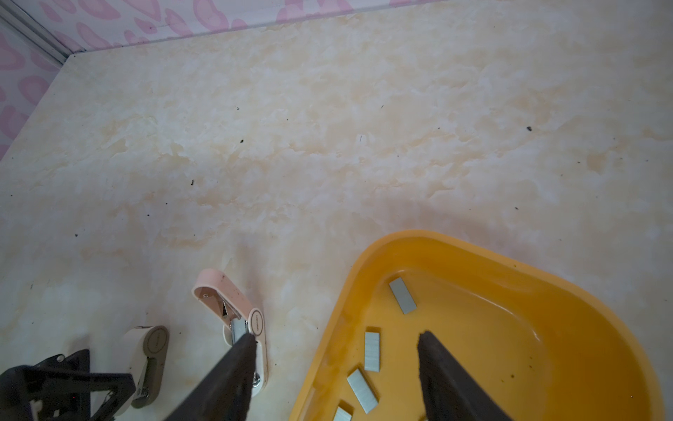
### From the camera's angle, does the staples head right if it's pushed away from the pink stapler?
Yes

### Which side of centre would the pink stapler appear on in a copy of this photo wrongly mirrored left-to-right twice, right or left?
Left

